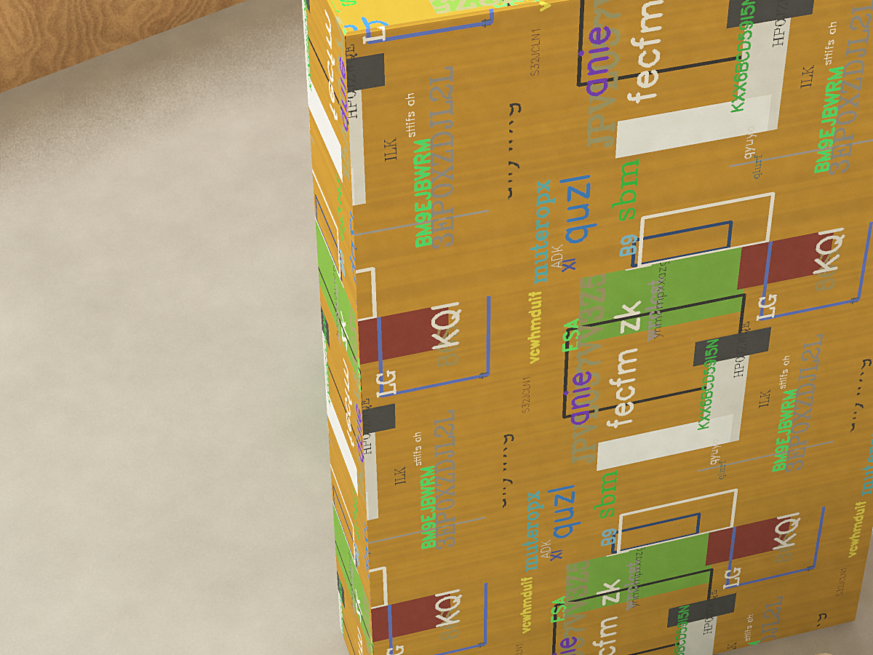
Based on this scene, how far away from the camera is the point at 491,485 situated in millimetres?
673

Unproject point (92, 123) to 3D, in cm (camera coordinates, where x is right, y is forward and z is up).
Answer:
(-18.8, 106.5, 11.2)

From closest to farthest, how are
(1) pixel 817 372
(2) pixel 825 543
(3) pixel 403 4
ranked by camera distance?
1. (3) pixel 403 4
2. (1) pixel 817 372
3. (2) pixel 825 543

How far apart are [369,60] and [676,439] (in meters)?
0.205

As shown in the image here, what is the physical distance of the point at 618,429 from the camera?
674 mm

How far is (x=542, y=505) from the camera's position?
0.687m

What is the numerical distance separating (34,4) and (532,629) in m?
0.519

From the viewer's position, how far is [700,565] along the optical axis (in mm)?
733

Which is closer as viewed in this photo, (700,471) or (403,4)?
(403,4)

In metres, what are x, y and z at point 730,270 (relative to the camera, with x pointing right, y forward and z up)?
(0.097, 0.642, 0.019)

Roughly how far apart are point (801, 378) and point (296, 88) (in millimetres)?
479

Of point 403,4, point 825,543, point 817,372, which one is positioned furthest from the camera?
point 825,543

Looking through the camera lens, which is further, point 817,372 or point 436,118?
point 817,372

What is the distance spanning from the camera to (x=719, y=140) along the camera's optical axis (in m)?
0.606

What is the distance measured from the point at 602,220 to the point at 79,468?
335 mm

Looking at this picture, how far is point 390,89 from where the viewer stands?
55.9 centimetres

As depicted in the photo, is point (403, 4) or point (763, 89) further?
point (763, 89)

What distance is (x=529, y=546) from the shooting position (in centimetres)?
69.8

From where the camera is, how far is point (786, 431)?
2.296 feet

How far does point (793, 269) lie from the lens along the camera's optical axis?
25.60 inches

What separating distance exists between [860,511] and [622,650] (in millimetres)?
106

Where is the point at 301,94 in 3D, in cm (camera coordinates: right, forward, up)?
(-7.5, 108.4, 13.0)

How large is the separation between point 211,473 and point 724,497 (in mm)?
247
